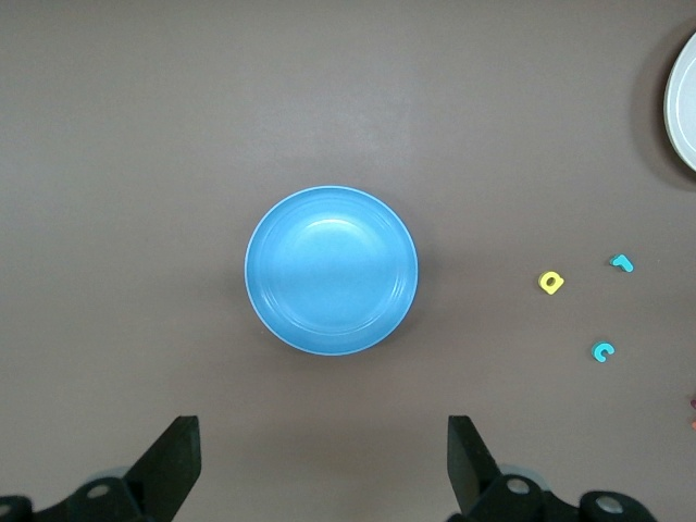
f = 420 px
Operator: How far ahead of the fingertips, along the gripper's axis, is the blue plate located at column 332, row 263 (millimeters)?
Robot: about 338 millimeters
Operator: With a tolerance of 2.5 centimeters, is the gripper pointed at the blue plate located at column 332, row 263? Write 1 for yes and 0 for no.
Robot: 0
